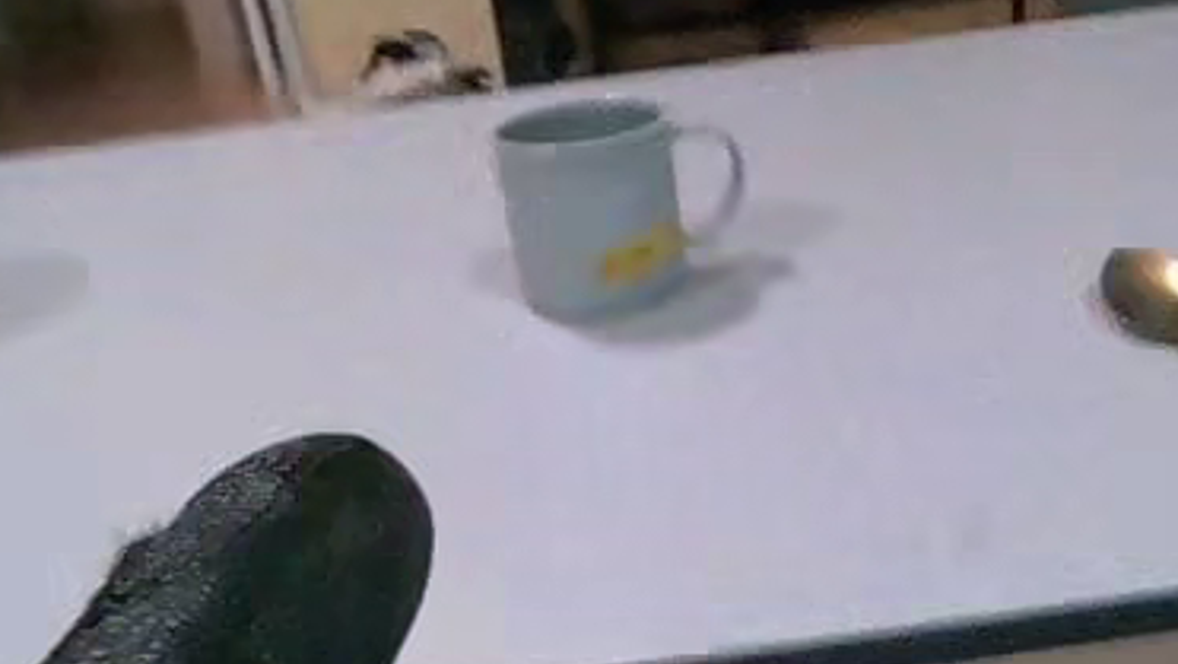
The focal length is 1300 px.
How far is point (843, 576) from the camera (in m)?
0.40
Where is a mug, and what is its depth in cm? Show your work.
Location: (598, 201)
Endpoints: (608, 98), (640, 306)
Span in the image = √((640 - 608)² + (306 - 98)²) = 210 px
Real span ≈ 9.6 cm
Distance from the camera = focal length × real span / span in the image = 1300 × 9.6 / 210 = 59.4 cm
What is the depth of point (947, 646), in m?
0.37
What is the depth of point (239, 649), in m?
0.07
